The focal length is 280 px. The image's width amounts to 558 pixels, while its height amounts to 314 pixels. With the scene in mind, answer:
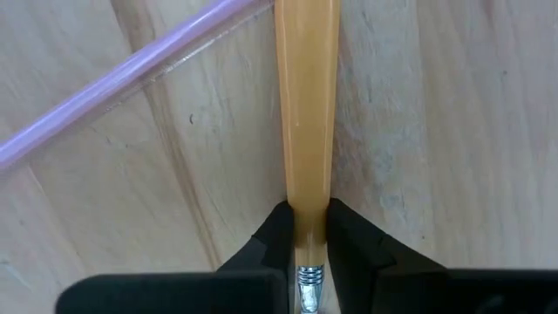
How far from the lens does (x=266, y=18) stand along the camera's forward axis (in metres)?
0.085

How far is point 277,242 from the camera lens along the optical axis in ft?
0.233

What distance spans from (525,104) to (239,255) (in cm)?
10.9

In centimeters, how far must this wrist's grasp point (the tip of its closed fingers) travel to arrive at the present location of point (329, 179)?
2.1

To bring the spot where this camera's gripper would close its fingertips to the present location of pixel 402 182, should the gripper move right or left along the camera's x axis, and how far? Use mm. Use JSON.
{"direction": "right", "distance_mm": 35}

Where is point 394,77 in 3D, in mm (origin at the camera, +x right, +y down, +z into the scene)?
(37, -27, 93)

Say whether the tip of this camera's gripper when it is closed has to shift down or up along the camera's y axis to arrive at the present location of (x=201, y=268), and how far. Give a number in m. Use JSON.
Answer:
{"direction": "down", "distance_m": 0.024}

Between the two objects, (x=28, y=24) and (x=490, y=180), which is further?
(x=490, y=180)

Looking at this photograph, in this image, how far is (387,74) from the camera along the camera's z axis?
92 mm

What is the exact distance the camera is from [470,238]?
0.113 metres

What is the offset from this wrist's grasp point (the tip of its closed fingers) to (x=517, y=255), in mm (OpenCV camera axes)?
(89, 21, 7)

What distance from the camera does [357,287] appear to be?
7.1 cm

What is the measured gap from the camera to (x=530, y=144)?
0.102 metres

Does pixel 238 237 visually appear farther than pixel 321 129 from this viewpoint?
Yes

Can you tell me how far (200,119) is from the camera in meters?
0.094

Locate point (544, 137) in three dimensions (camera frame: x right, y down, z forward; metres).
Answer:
(0.096, -0.008, 0.102)

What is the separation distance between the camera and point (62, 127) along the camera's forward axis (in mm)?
92

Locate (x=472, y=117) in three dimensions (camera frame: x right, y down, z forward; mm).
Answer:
(67, -15, 98)

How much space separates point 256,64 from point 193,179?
45mm

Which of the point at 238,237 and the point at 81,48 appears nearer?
the point at 81,48

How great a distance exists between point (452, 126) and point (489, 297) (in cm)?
7.8

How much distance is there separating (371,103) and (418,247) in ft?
0.205

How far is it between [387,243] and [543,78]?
0.084m

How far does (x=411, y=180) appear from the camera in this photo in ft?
0.342
